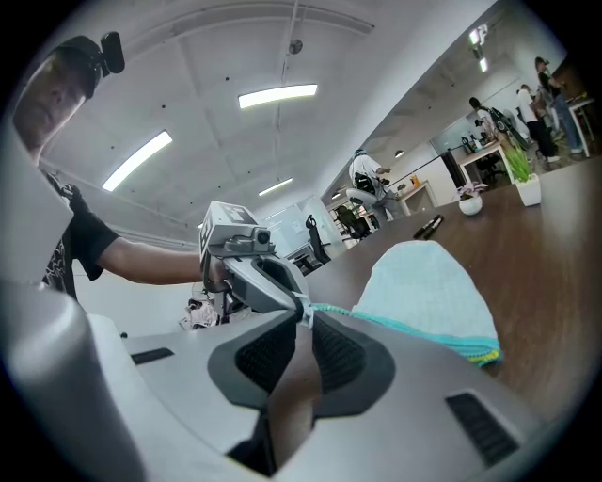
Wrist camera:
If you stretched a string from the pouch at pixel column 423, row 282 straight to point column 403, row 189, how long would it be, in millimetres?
Estimated: 2333 millimetres.

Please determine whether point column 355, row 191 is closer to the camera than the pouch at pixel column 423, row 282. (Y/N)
N.

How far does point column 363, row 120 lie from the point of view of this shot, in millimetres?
Somewhere near 2324 millimetres.

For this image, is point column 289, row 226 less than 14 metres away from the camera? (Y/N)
Y.

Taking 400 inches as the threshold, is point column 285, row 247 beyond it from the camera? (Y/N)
N.

